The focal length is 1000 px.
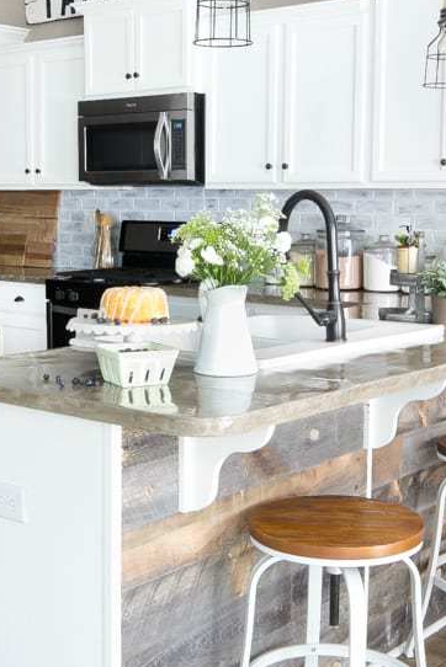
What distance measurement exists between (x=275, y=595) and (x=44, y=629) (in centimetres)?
61

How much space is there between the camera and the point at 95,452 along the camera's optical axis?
2041 mm

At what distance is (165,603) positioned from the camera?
2.20m

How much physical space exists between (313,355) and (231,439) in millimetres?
462

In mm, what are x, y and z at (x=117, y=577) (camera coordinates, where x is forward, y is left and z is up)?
(2055, 214, -495)

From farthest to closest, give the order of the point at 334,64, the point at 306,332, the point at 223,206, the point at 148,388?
1. the point at 223,206
2. the point at 334,64
3. the point at 306,332
4. the point at 148,388

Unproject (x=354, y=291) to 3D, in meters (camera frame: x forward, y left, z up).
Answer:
(4.51, -0.59, 0.19)

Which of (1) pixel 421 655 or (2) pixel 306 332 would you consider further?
(2) pixel 306 332

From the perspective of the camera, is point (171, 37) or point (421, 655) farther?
point (171, 37)

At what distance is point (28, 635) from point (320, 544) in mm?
689

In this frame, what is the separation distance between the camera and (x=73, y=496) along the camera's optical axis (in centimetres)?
210

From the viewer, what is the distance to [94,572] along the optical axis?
2.08 meters

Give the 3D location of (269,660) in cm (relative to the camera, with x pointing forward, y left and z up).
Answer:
(236, -11, -76)

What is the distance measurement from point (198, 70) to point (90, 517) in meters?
3.25

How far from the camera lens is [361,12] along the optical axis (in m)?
4.28

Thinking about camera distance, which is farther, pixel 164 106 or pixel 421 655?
pixel 164 106

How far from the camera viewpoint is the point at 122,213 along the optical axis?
576 centimetres

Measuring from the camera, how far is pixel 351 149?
172 inches

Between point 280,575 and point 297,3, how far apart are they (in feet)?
10.5

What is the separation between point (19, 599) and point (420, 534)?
2.95 ft

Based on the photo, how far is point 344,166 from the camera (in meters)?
4.41

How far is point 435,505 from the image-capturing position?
3169 mm

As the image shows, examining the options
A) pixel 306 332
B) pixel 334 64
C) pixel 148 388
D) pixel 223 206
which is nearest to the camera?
pixel 148 388
